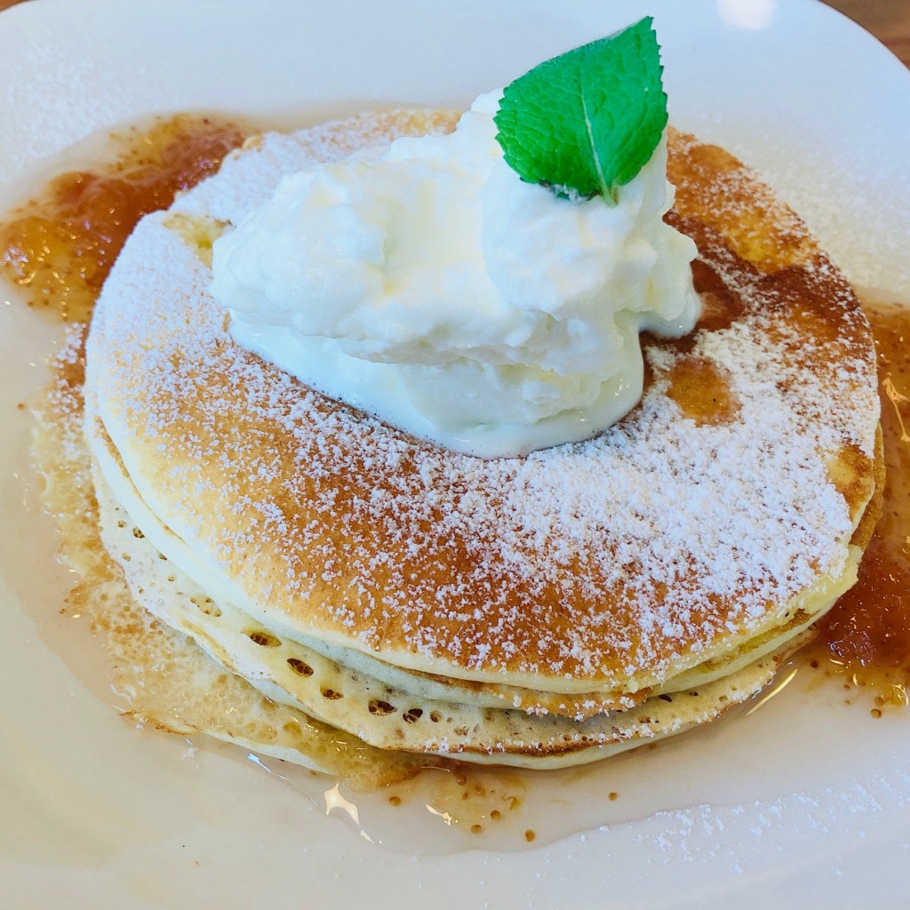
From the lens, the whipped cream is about 7.2 inches away.
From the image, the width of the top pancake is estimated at 5.1 inches.
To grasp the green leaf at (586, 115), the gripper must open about 0.9 inches.
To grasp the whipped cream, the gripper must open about 3.0 inches.
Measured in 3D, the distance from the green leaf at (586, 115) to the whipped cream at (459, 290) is 1.3 inches.
